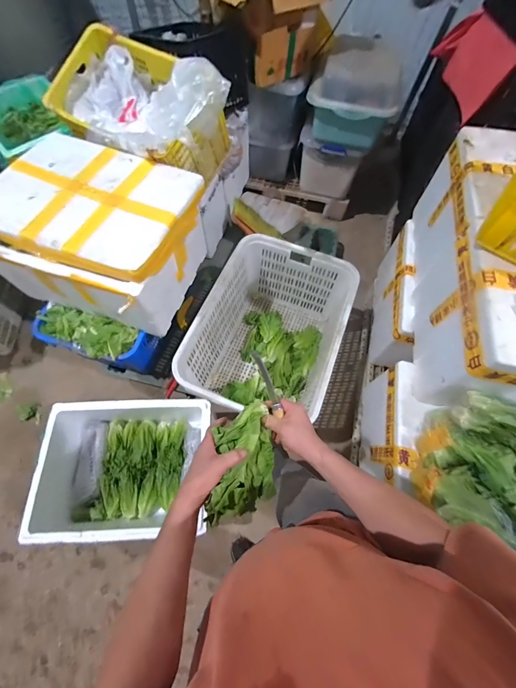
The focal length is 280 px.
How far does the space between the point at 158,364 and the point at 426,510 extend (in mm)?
1151

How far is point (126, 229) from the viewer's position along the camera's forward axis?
0.84 metres

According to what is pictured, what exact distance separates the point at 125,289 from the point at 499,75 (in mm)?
1545

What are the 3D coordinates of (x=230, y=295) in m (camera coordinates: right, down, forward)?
(-0.119, -0.208, 1.225)

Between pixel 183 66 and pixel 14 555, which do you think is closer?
pixel 183 66

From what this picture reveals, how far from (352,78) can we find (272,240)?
1.07 metres

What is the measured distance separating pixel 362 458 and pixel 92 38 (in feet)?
6.07

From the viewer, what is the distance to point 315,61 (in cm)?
143.5

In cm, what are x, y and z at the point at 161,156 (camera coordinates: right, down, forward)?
(-31.6, -61.1, 92.5)

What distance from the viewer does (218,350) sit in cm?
128.2

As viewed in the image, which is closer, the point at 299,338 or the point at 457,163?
the point at 457,163

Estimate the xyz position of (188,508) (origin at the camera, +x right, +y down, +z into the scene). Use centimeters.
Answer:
(-10.5, 24.7, 42.4)

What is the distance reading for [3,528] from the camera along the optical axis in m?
1.13

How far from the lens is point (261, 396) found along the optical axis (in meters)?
1.24

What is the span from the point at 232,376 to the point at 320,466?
855 millimetres

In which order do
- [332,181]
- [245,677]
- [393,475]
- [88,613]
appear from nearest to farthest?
[245,677]
[393,475]
[88,613]
[332,181]

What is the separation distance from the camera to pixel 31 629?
1.02 metres

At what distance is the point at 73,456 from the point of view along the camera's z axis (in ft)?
3.58

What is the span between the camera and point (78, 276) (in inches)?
32.45

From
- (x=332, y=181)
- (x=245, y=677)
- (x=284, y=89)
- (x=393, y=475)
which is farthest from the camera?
(x=332, y=181)

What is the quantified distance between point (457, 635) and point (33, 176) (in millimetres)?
1287

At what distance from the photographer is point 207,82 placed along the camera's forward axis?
932 mm

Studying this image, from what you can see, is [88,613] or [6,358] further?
[6,358]
